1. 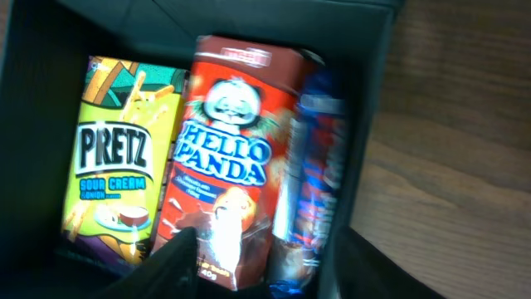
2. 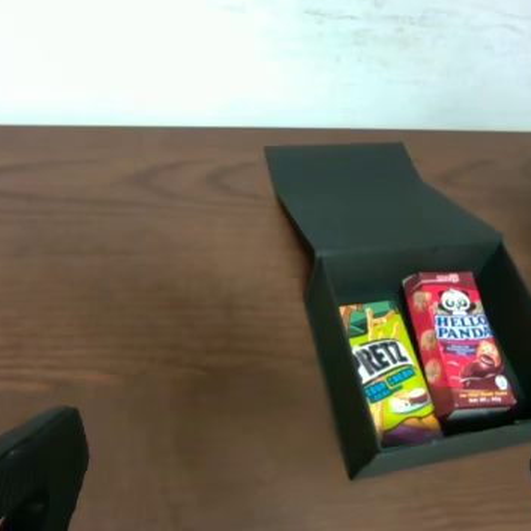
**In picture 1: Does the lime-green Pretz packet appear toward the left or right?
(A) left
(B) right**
(A)

